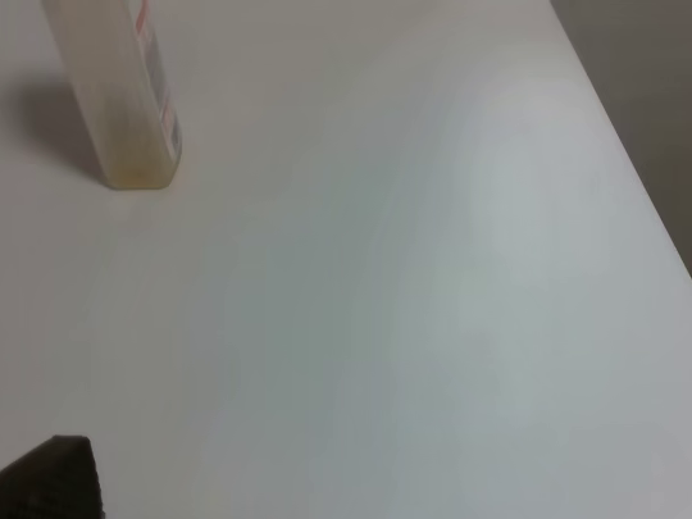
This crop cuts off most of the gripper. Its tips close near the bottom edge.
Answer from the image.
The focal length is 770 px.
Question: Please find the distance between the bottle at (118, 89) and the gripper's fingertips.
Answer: 37.5 centimetres

